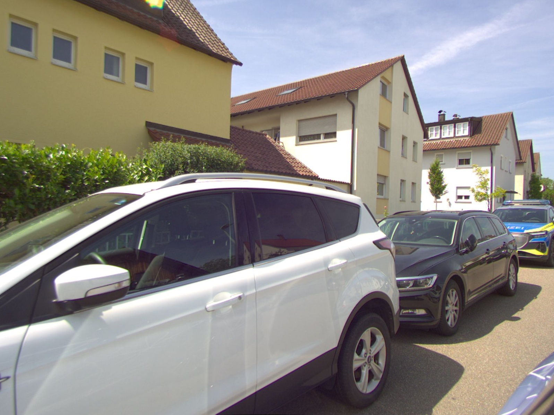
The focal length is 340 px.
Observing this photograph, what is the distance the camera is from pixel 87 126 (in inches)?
345

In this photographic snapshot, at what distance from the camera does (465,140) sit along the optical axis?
1184 inches

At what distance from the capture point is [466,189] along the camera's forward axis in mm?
29921

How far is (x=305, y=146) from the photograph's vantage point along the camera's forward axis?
1818 cm

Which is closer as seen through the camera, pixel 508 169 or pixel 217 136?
pixel 217 136

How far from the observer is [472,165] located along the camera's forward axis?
2950cm

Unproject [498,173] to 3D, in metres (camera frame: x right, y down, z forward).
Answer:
(18.07, -2.67, 28.76)

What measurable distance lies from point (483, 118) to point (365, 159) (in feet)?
71.3

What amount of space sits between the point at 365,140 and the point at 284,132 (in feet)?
14.6

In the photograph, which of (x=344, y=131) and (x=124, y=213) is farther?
(x=344, y=131)

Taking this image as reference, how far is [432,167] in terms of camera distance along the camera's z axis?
2790 cm

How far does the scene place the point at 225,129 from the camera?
12.1m

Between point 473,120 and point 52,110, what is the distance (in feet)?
104

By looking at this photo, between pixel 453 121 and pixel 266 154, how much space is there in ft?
81.4

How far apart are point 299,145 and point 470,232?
544 inches

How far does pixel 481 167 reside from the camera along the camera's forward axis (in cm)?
2569

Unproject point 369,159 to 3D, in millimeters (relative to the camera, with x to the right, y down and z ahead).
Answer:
(4690, -2337, 17637)

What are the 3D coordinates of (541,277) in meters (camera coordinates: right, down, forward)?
(5.69, 1.44, 7.64)

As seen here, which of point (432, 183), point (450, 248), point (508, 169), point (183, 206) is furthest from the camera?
point (508, 169)

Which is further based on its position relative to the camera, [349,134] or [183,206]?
[349,134]

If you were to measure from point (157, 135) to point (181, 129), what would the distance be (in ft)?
3.82

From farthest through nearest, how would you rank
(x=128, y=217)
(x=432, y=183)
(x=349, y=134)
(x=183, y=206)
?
1. (x=432, y=183)
2. (x=349, y=134)
3. (x=183, y=206)
4. (x=128, y=217)

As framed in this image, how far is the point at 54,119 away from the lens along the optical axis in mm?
8188
